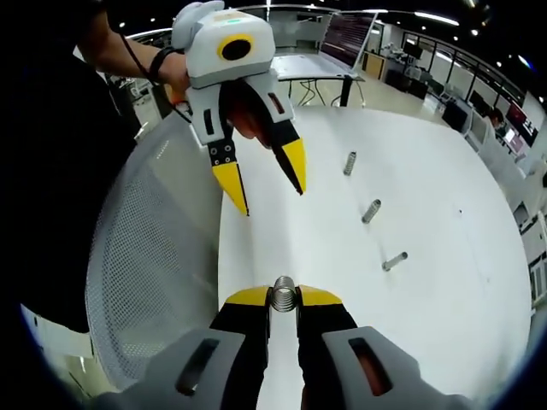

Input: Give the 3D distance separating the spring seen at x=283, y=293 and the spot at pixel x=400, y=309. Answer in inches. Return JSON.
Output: {"estimate_in": 9.3}
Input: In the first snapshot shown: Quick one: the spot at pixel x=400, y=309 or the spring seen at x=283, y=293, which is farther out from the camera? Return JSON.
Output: {"estimate": "spot at pixel x=400, y=309"}
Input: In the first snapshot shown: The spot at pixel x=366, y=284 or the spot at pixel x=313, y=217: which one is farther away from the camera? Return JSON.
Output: {"estimate": "spot at pixel x=313, y=217"}
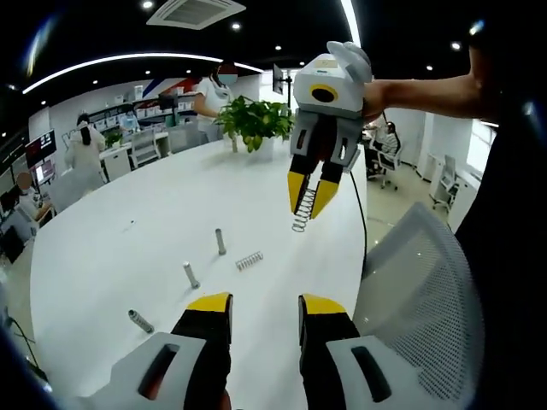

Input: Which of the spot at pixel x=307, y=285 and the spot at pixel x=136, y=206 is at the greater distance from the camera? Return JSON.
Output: {"estimate": "spot at pixel x=136, y=206"}
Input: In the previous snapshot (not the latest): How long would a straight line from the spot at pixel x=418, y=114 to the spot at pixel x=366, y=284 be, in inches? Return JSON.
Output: {"estimate_in": 149.2}
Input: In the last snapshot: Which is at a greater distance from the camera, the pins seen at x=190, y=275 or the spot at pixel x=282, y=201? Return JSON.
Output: {"estimate": "spot at pixel x=282, y=201"}
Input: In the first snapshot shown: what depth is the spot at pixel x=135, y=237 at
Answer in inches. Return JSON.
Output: {"estimate_in": 7.6}
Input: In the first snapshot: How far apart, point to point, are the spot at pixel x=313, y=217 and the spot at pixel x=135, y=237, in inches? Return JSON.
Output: {"estimate_in": 11.3}
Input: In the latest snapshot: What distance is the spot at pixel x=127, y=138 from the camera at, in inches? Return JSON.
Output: {"estimate_in": 94.9}
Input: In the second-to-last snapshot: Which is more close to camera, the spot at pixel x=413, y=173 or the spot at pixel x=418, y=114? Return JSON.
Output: {"estimate": "spot at pixel x=413, y=173"}
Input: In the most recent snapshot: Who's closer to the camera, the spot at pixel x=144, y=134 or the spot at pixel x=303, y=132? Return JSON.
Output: {"estimate": "spot at pixel x=303, y=132"}
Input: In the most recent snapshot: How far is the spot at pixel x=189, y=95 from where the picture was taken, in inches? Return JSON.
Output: {"estimate_in": 174.4}
